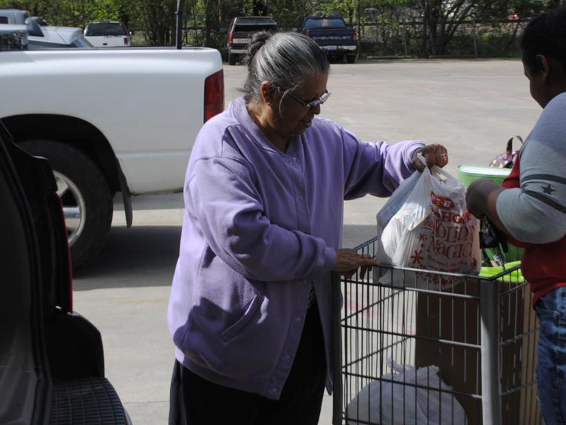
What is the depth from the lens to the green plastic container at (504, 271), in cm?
261.7
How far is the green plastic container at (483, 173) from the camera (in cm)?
285.4
